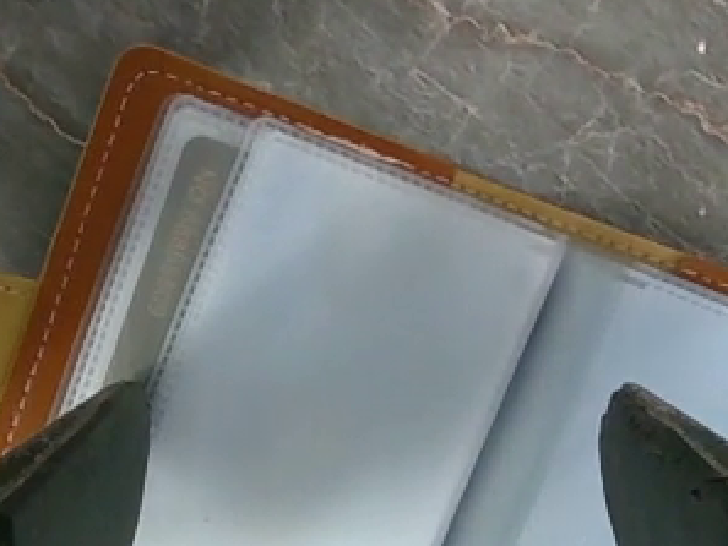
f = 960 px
<question>Is distance camera to the surface at 302,463 smaller than 60 millimetres?</question>
<answer>No</answer>
<question>Is distance camera to the surface at 111,356 smaller than 300 millimetres?</question>
<answer>Yes</answer>
<question>Is distance camera to the surface at 564,483 smaller than 110 millimetres?</question>
<answer>No</answer>
<question>Is distance camera to the surface at 177,20 smaller than 400 millimetres?</question>
<answer>Yes</answer>
<question>Is distance camera to the surface at 236,104 smaller than 400 millimetres?</question>
<answer>Yes</answer>
<question>Is distance camera to the surface at 486,383 smaller than 65 millimetres?</question>
<answer>No</answer>
<question>The surface at 459,67: less than 94 millimetres from camera?</question>
<answer>No</answer>
